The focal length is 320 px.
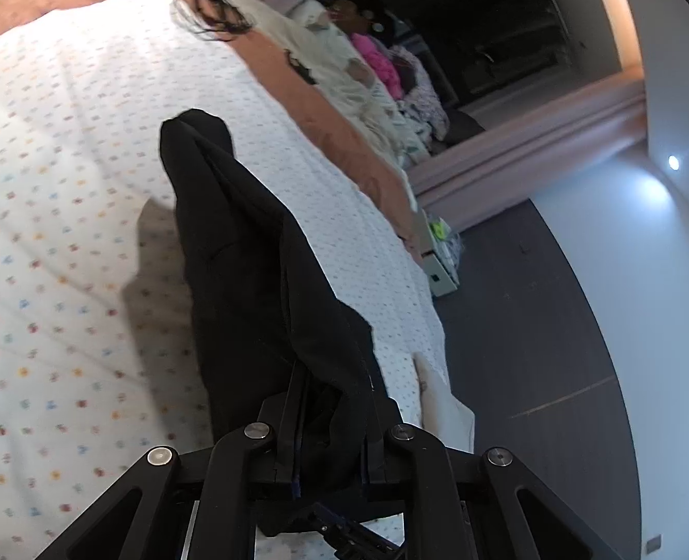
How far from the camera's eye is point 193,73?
0.49 m

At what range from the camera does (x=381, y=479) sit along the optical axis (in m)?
0.06

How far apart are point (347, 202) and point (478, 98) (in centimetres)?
242.3

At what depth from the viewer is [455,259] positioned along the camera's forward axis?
2054 mm

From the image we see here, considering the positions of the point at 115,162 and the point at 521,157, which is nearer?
the point at 115,162

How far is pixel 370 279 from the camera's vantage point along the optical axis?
76.2cm

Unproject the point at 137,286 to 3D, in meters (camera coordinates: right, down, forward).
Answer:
(-0.202, 0.006, 0.262)

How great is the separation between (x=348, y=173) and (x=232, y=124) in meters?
0.41

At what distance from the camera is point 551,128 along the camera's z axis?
4.874 ft

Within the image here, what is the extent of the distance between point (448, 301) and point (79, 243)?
2073 mm

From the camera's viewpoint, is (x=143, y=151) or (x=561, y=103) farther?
(x=561, y=103)

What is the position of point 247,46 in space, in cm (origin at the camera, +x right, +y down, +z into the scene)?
(-23.5, -59.6, 61.4)

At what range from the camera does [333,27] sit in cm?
125.4

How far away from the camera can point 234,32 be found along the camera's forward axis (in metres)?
0.58

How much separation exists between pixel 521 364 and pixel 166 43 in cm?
200.2

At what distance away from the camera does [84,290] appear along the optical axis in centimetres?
21.0

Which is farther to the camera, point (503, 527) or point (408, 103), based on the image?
point (408, 103)
